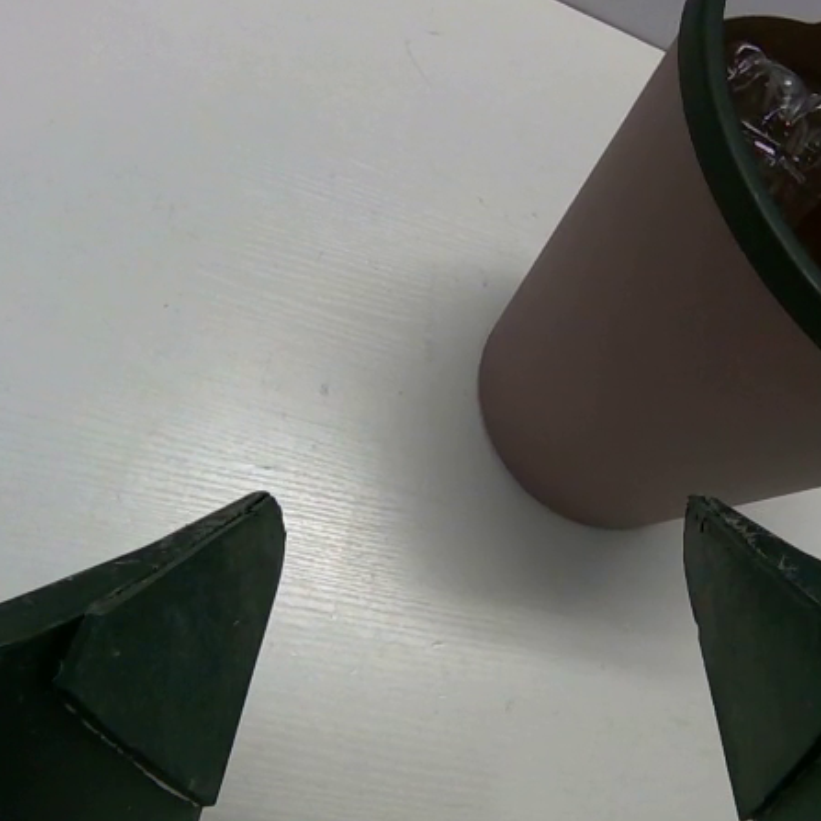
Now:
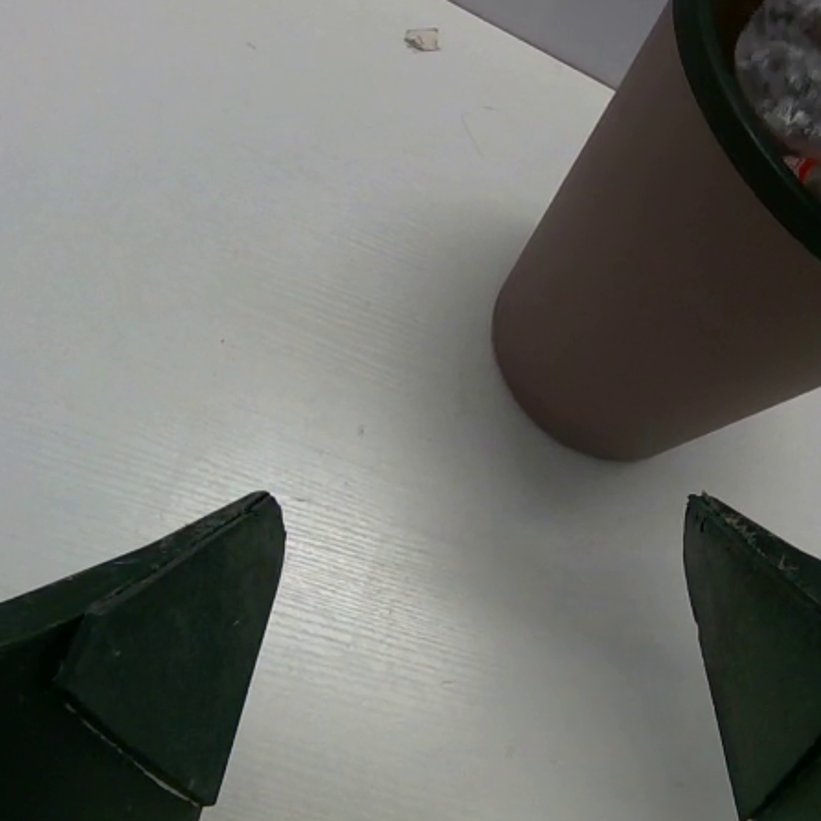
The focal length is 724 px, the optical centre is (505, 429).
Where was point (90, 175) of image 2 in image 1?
[1, 134]
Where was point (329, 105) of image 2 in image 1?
[260, 40]
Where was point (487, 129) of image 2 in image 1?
[434, 56]
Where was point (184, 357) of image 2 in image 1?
[126, 326]
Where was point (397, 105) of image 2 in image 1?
[334, 36]
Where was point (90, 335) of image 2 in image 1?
[20, 310]
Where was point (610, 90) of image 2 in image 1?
[564, 5]
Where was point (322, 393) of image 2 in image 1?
[280, 353]
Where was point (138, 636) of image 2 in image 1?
on the gripper
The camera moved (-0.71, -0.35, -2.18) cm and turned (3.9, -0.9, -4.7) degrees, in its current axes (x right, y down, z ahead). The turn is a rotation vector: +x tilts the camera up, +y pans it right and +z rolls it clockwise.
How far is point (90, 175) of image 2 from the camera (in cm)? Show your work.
Match in image 1: (1, 134)
Lens distortion: too large to triangulate
Estimated depth: about 39.9 cm
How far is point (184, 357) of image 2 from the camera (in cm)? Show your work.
Match in image 1: (126, 326)
Lens distortion: small
With the camera's turn undone = (126, 326) rotated by (-3.9, 0.9, 4.7) degrees = (151, 347)
Shift in x = 151 - 184 = -33 px
Pixels from centre = 151 - 505 = -354 px
Depth = (focal length * move right - pixels from centre * move ahead) / shift = (724 * (-0.71) - (-354) * (-2.18)) / (-33) = (-514.04 - 771.72) / (-33) = -1285.76 / (-33) = 39.0 cm
